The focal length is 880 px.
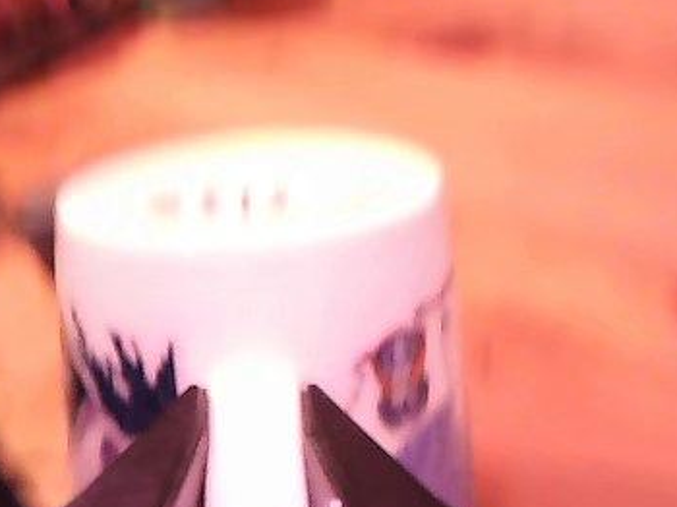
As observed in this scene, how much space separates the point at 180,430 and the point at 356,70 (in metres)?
0.305

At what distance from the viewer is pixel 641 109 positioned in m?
0.322

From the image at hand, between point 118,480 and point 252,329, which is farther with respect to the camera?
point 252,329

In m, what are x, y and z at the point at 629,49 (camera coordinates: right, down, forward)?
(0.113, -0.080, 0.359)

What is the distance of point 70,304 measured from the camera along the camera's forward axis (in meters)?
0.151

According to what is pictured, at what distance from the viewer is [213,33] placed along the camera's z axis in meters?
0.474

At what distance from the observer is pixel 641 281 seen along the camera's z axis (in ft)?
0.830

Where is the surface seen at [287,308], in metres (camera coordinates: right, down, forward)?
(-0.008, 0.009, 0.136)

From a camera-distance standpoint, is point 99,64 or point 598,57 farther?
point 99,64

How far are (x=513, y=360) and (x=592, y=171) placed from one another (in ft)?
0.298

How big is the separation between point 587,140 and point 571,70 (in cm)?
5.3

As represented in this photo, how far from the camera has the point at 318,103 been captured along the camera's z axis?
1.245ft

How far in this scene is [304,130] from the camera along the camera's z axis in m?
0.362

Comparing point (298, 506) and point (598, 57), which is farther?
point (598, 57)

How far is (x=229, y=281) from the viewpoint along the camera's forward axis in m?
0.133

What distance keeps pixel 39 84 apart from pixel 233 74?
0.404ft

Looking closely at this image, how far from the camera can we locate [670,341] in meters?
0.233

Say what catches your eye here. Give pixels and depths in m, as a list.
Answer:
- coffee cup (256,285): 0.134 m
